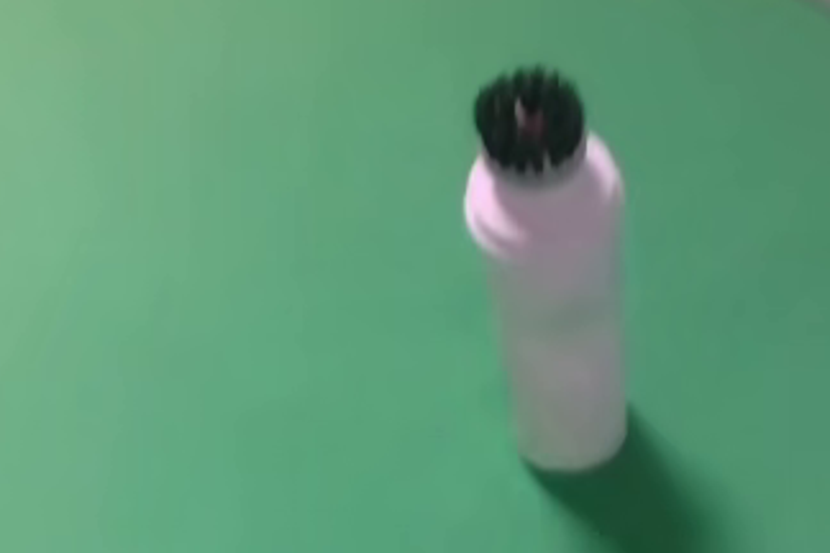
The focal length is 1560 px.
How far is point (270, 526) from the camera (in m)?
0.483
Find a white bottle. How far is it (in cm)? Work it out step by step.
Location: (541, 216)
Endpoints: (488, 272), (619, 270)
Size in pixels = √((619 − 488)² + (272 − 270)²) = 131 px
Real size ≈ 3.4 cm
Depth = focal length × real size ÷ size in pixels = 1560 × 3.4 ÷ 131 = 40.5 cm
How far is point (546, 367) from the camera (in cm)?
43.1
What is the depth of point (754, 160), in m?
0.534
